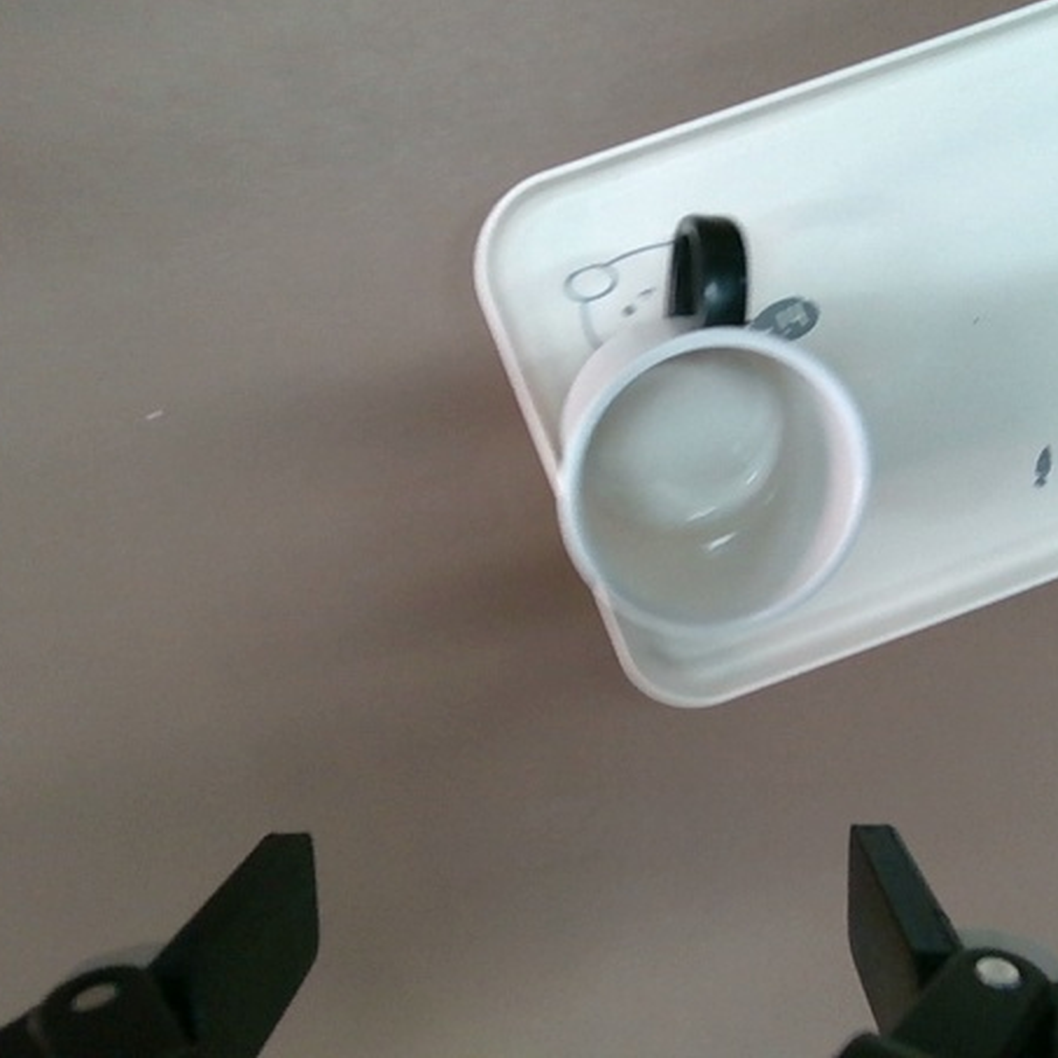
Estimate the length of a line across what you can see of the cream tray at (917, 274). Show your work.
True size ≈ 22.5 cm
Edges: (847, 70), (1025, 589)
Apparent size = √((1025 − 847)² + (589 − 70)²) = 549 px
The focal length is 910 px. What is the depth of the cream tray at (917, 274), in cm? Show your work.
Depth = focal length × true size / apparent size = 910 × 22.5 / 549 = 37.3 cm
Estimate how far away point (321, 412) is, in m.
0.335
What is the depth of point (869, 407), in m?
0.363
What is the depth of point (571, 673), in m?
0.380
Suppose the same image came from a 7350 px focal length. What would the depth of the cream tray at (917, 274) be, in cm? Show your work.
Depth = focal length × true size / apparent size = 7350 × 22.5 / 549 = 301.2 cm
